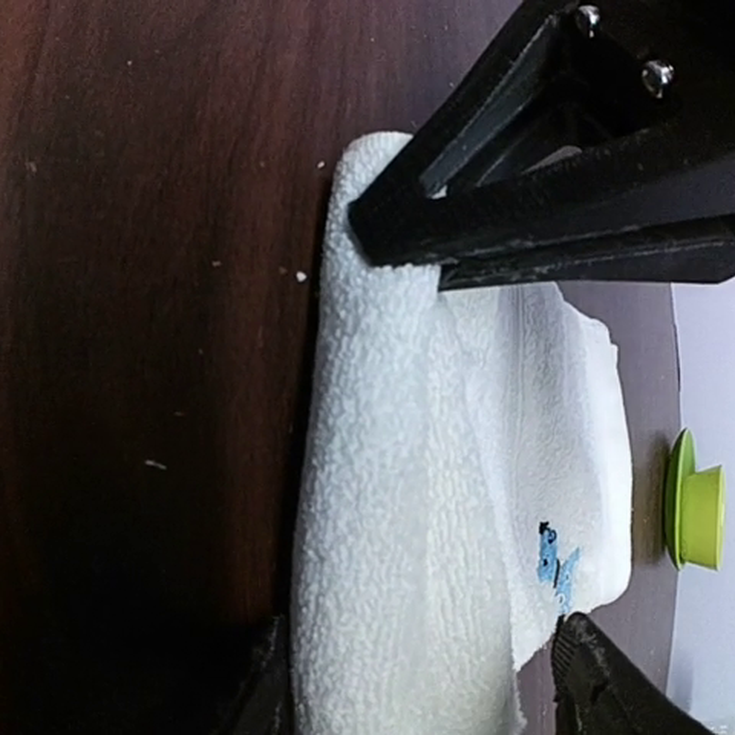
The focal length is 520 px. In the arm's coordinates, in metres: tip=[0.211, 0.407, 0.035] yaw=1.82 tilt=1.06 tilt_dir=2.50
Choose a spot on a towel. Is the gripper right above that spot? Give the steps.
Towel: at (466, 504)
Where the gripper would land: (426, 642)
Offset right in the image ≈ 0.007 m
Offset up in the image ≈ 0.027 m
Image right, in the arm's axes = (cos(yaw), sin(yaw)) = (cos(1.82), sin(1.82)) = (-0.247, 0.969)
Image up, in the arm's axes = (-sin(yaw), cos(yaw)) = (-0.969, -0.247)
Move = offset right × image right + offset up × image up = 0.007 × (-0.247, 0.969) + 0.027 × (-0.969, -0.247) = (-0.028, 0.000) m
New position = tip + move = (0.211, 0.407) + (-0.028, 0.000) = (0.183, 0.407) m
Distance to move = √((-0.028)² + 0.000²) = 0.028 m
Lined up (within 0.02 m)? 0.028 ≥ 0.02, so no
